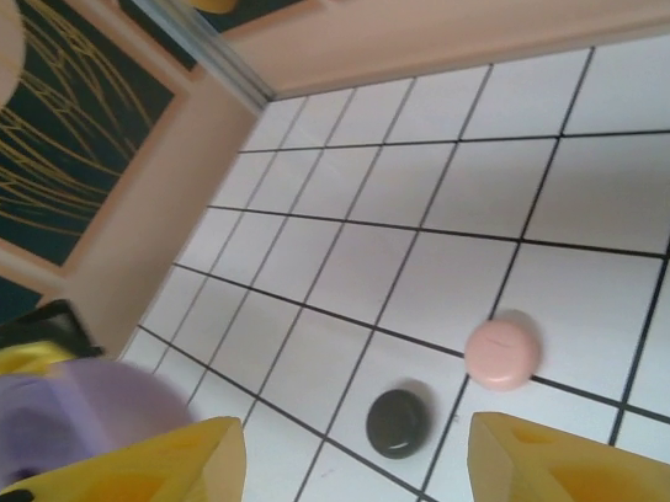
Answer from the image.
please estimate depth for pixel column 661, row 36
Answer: Depth: 0.386 meters.
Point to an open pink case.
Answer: I can't find the open pink case in this picture.
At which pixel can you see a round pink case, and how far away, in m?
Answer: column 503, row 352, 0.319 meters
